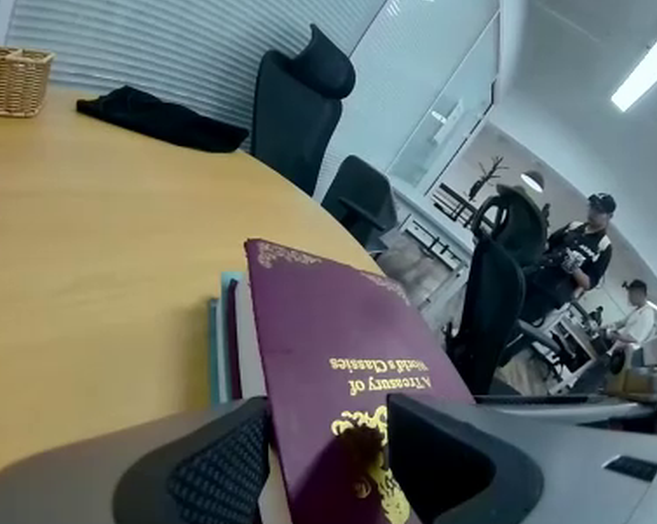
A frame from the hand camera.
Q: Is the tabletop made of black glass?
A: No, it's light wood-coloured.
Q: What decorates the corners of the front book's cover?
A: Gold ornamental scrollwork decorates the corners of the cover.
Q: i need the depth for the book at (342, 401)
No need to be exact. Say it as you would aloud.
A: ten centimetres
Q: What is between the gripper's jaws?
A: A purple hardcover book.
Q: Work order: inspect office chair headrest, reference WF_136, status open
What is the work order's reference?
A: The work order's reference is WF_136.
